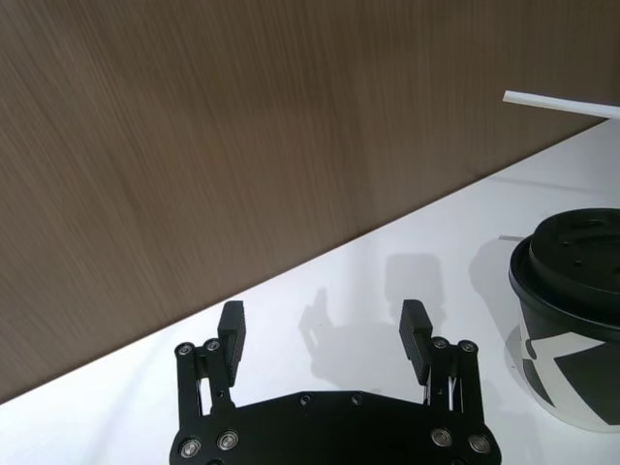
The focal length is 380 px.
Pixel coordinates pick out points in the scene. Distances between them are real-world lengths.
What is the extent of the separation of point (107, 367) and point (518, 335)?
1.197ft

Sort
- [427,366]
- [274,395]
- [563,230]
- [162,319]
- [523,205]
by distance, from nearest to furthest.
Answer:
1. [427,366]
2. [563,230]
3. [274,395]
4. [162,319]
5. [523,205]

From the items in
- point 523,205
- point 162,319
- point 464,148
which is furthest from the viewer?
point 464,148

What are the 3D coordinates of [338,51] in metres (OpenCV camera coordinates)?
(0.028, -0.175, 0.364)

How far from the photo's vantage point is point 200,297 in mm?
398

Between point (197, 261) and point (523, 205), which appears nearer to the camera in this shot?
point (197, 261)

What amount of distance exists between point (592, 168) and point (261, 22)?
0.436 metres

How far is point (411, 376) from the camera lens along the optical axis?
0.928 feet

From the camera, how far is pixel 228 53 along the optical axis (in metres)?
0.321

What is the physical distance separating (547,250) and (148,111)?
301 mm

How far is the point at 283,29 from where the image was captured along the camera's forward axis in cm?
33.3

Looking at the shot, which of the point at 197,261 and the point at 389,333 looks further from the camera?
the point at 197,261

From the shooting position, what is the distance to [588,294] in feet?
0.574

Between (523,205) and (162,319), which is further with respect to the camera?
(523,205)

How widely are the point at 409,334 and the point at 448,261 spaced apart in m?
0.241

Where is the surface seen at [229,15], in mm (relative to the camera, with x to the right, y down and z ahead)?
(-66, -180, 310)

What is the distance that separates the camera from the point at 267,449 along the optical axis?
0.111 meters

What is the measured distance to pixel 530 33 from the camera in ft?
1.497

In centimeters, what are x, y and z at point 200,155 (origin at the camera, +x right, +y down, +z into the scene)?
(-9.8, -7.1, 34.2)

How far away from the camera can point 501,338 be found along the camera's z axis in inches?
11.56

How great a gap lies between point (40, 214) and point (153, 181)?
90mm

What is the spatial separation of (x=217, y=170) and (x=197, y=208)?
0.133 ft

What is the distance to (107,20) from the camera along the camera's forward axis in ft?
0.904
